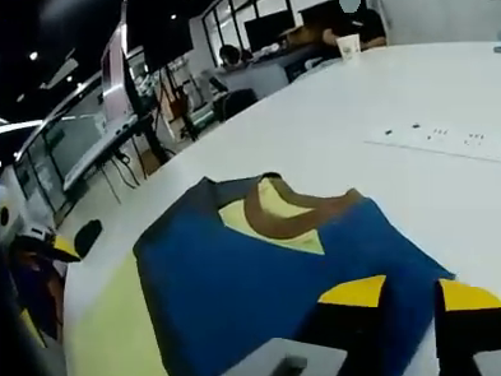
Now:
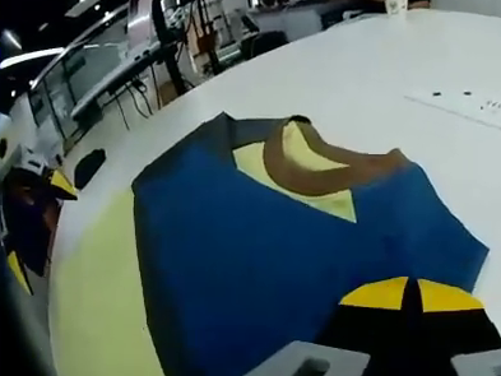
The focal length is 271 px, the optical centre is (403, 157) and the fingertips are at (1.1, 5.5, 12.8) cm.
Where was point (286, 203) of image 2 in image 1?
[266, 247]
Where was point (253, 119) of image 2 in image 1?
[231, 180]
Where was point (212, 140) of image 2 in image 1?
[198, 203]
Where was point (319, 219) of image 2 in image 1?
[294, 257]
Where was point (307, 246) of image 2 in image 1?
[287, 279]
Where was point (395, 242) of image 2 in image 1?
[358, 266]
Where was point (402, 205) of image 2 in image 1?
[360, 235]
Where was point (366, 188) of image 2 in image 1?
[330, 225]
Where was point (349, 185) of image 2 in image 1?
[316, 225]
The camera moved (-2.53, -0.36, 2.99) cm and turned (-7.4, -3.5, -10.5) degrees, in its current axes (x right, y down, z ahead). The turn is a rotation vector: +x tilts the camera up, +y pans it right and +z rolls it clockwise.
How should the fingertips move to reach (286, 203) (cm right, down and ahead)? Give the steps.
Same point in image 1: (266, 247)
Lens distortion: too large to triangulate
Depth by eye ≈ 16.7 cm
Right of the camera ≈ -7.8 cm
Down from the camera ≈ 3.1 cm
Offset = (right, down, depth) − fingertips = (-7.8, 3.1, 16.7) − (1.1, 5.5, 12.8) = (-8.9, -2.4, 3.9) cm
If I closed now, would that point be between the fingertips? no
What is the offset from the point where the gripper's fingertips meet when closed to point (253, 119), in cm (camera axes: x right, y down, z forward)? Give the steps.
Same point in image 1: (231, 180)
Lens distortion: too large to triangulate
Depth by eye ≈ 27.2 cm
Right of the camera ≈ -17.1 cm
Down from the camera ≈ -4.4 cm
Offset = (right, down, depth) − fingertips = (-17.1, -4.4, 27.2) − (1.1, 5.5, 12.8) = (-18.2, -9.9, 14.4) cm
If I closed now, would that point be between the fingertips? no
